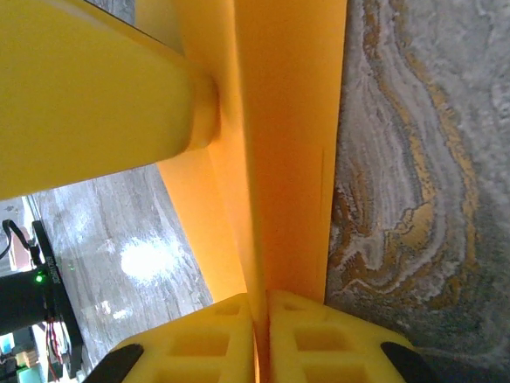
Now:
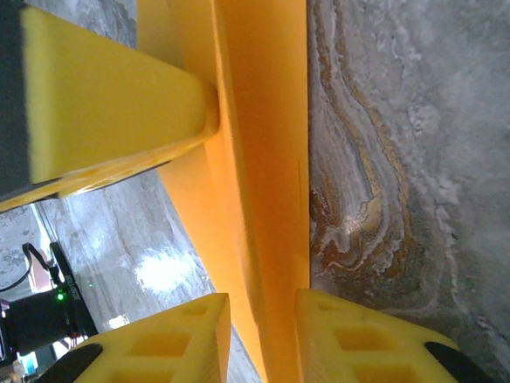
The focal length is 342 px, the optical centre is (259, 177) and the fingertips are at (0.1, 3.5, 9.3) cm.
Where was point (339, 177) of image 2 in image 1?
[376, 174]
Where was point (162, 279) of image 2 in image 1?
[145, 272]
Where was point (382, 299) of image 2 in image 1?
[422, 334]
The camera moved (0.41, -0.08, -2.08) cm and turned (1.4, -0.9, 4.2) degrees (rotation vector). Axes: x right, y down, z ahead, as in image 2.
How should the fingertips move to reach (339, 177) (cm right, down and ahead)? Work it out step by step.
Same point in image 1: (376, 174)
Lens distortion: small
Without the rotation = (376, 174) rotated by (-1.4, 0.9, -4.2) degrees = (382, 174)
Parallax in x = 382 − 339 = 43 px
Pixels from centre = 382 − 259 = 123 px
Depth = (focal length × move right − pixels from centre × move ahead) ÷ parallax = (342 × 0.41 − 123 × (-2.08)) ÷ 43 = (140.22 − (-255.84)) ÷ 43 = 396.06 ÷ 43 = 9.2 cm
Right of the camera = (x − centre x) × depth ÷ focal length = (339 − 259) × 9.2 ÷ 342 = 2.2 cm
Down from the camera = (y − centre y) × depth ÷ focal length = (177 − 177) × 9.2 ÷ 342 = 0.0 cm
Offset = (right, down, depth) − fingertips = (2.2, 0.0, 9.2) − (0.1, 3.5, 9.3) = (2.1, -3.5, -0.1) cm
Between the fingers? no
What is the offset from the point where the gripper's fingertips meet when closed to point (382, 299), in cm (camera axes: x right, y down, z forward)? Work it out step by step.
Same point in image 1: (422, 334)
Lens distortion: small
Without the rotation = (422, 334) rotated by (-1.4, 0.9, -4.2) degrees = (442, 333)
Parallax in x = 442 − 382 = 60 px
Pixels from centre = 442 − 259 = 183 px
Depth = (focal length × move right − pixels from centre × move ahead) ÷ parallax = (342 × 0.41 − 183 × (-2.08)) ÷ 60 = (140.22 − (-380.64)) ÷ 60 = 520.86 ÷ 60 = 8.7 cm
Right of the camera = (x − centre x) × depth ÷ focal length = (382 − 259) × 8.7 ÷ 342 = 3.1 cm
Down from the camera = (y − centre y) × depth ÷ focal length = (299 − 177) × 8.7 ÷ 342 = 3.1 cm
Offset = (right, down, depth) − fingertips = (3.1, 3.1, 8.7) − (0.1, 3.5, 9.3) = (3.0, -0.4, -0.6) cm
Between the fingers? maybe
